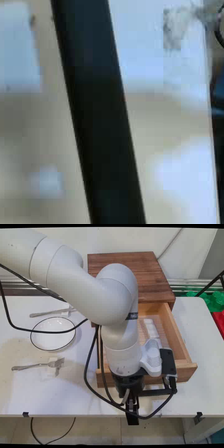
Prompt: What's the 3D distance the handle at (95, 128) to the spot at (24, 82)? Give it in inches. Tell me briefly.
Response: Around 3.8 inches, point to point.

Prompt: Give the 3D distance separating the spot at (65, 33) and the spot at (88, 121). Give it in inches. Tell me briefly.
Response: roughly 0.9 inches

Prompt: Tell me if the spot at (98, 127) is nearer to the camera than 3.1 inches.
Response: No

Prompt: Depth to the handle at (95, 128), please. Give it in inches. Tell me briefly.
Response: 6.4 inches, roughly.

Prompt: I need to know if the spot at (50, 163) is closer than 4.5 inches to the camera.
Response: No

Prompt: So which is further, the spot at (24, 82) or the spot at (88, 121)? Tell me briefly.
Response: The spot at (24, 82) is deeper.

